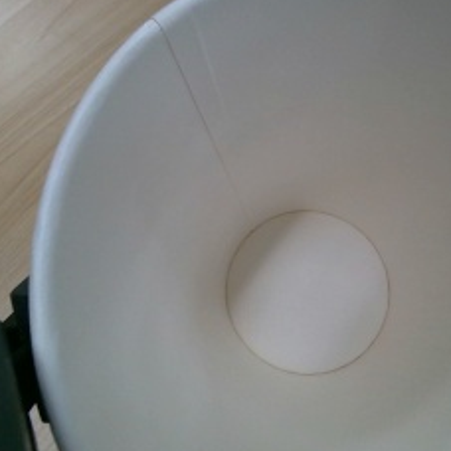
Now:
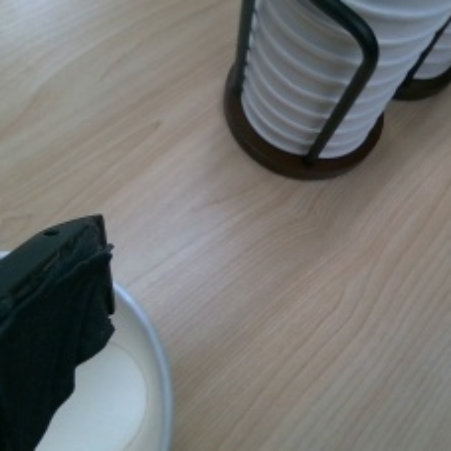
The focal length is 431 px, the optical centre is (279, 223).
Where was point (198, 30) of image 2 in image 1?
out of view
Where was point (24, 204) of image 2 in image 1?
out of view
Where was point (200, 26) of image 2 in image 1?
out of view
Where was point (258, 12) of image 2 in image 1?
out of view
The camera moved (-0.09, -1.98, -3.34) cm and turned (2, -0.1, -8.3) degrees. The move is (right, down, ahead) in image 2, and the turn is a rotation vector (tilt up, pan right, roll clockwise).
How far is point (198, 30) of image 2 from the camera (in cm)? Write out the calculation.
In image 1: out of view, so can't triangulate
Estimated depth ≈ 29.8 cm
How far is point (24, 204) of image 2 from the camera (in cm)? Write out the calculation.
In image 1: out of view, so can't triangulate
Estimated depth ≈ 23.3 cm
